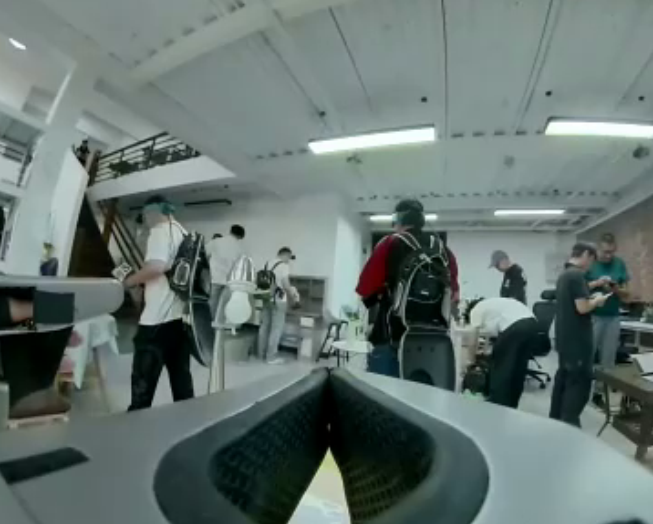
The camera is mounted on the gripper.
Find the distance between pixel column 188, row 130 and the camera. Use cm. I'd estimate 267.0 cm.
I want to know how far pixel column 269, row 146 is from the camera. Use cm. It's about 338.2 cm away.
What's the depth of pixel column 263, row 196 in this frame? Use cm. Roughly 488.9 cm.
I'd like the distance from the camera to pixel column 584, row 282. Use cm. Maybe 158.9 cm.
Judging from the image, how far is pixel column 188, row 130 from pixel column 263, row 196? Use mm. My estimate is 2263 mm.
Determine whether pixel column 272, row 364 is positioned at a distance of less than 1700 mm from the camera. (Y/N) N.
